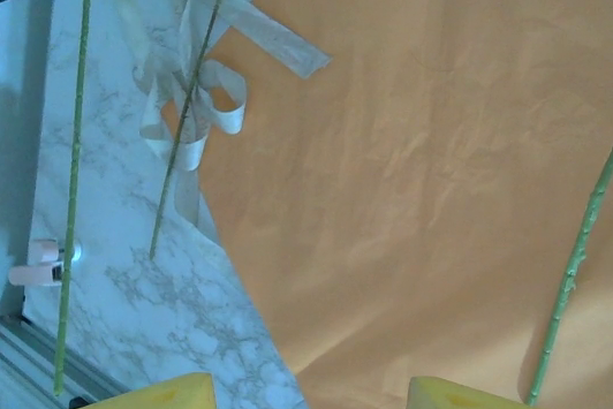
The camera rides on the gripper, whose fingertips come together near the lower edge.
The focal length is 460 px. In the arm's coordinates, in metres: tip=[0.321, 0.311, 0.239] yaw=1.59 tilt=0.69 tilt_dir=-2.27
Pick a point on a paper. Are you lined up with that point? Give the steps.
Paper: pixel (396, 196)
Going straight down, the gripper lands at: (502, 282)
Gap right in the picture ≈ -0.069 m
Gap up in the picture ≈ 0.055 m
Picture right, in the arm's axes = (cos(yaw), sin(yaw)) = (cos(1.59), sin(1.59)) = (-0.019, 1.000)
Picture up, in the arm's axes = (-sin(yaw), cos(yaw)) = (-1.000, -0.019)
Move = gap right · picture right + gap up · picture up = -0.069 · (-0.019, 1.000) + 0.055 · (-1.000, -0.019) = (-0.054, -0.070) m
New position = tip + move = (0.321, 0.311) + (-0.054, -0.070) = (0.267, 0.241) m
Length of the move = √((-0.054)² + (-0.070)²) = 0.088 m
Lined up (within 0.02 m)? 0.088 ≥ 0.02, so no
